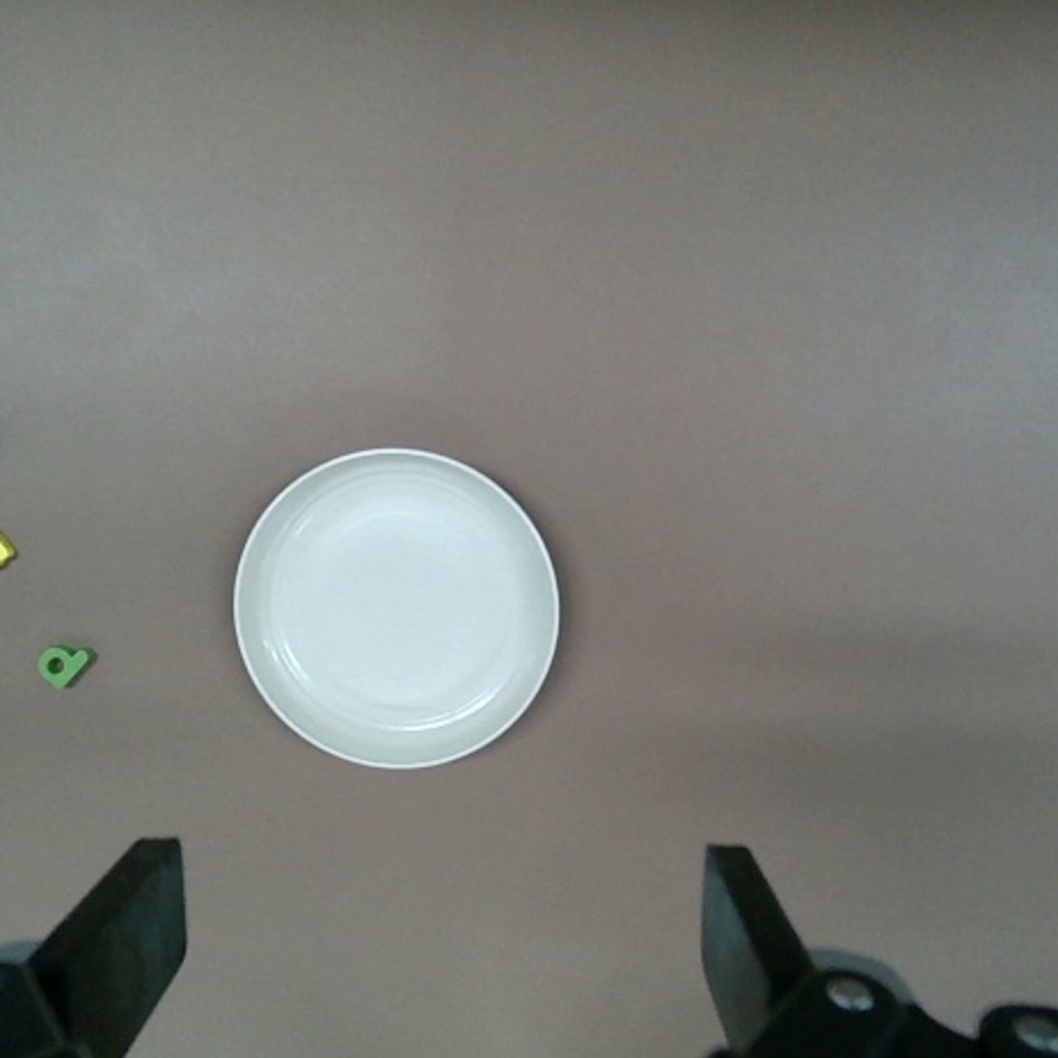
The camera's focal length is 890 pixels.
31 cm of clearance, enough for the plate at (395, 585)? yes
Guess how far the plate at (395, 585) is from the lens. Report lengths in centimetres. roughly 55.8 cm
